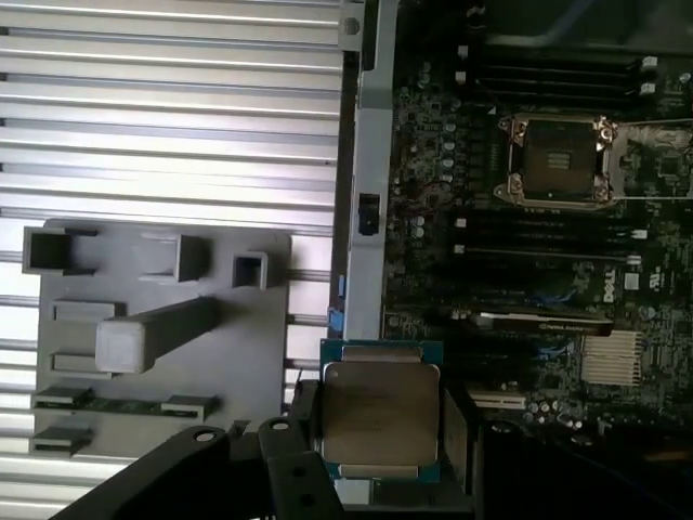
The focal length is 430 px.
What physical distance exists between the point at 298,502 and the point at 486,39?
36.8 centimetres

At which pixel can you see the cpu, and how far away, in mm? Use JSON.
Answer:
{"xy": [378, 410], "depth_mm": 156}

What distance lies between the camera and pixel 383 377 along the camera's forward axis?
0.15 m

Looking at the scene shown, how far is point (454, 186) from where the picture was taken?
0.35 m

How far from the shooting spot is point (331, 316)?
24.1cm

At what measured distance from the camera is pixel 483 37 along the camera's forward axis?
0.34 meters

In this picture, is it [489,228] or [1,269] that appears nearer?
[489,228]

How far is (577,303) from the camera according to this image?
0.35m

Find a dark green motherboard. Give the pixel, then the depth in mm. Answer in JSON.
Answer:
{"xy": [433, 218], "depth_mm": 352}

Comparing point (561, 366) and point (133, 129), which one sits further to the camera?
point (133, 129)

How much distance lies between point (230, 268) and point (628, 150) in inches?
13.73

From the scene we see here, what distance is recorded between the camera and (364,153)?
20.2 cm

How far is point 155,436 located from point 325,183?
0.27 metres

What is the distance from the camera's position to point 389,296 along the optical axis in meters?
0.36

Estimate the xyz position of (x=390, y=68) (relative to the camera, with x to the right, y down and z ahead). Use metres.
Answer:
(0.022, -0.100, 0.216)

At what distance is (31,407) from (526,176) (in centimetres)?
45.1

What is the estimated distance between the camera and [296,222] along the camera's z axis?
1.232ft

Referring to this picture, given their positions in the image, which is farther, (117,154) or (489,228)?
(117,154)

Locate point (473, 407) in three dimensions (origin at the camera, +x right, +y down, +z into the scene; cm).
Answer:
(3.9, 4.4, 13.2)
